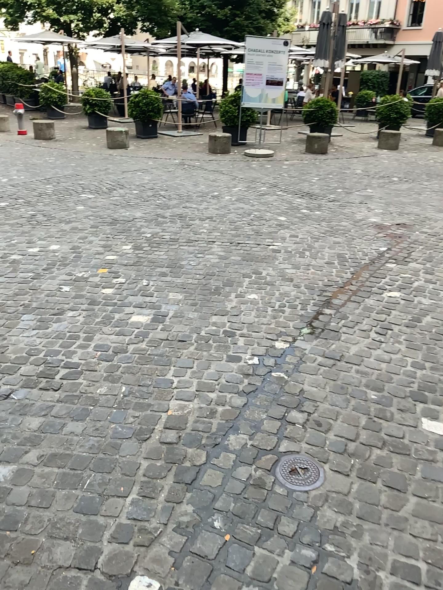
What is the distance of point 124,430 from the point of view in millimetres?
2242

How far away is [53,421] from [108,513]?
65 cm

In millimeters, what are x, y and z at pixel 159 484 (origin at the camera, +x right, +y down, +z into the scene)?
(-243, 774, 1942)

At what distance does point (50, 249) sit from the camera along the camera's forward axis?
4.68 metres

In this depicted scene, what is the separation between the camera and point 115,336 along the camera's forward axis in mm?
3088

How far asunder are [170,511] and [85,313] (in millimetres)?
1864

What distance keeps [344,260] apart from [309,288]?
75 centimetres

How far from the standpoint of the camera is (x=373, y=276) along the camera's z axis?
163 inches

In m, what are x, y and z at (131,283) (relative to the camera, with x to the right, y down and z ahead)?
(-0.71, -0.04, 3.92)

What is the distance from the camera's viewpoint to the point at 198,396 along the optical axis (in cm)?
252

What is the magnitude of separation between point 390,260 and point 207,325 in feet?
6.86

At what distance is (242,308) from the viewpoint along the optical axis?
11.5 ft

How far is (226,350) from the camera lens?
2.96 metres

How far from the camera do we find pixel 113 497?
1869mm

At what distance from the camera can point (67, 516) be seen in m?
1.78

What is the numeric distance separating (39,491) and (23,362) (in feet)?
3.55

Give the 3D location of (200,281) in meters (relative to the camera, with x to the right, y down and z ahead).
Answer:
(-0.16, -0.06, 3.99)
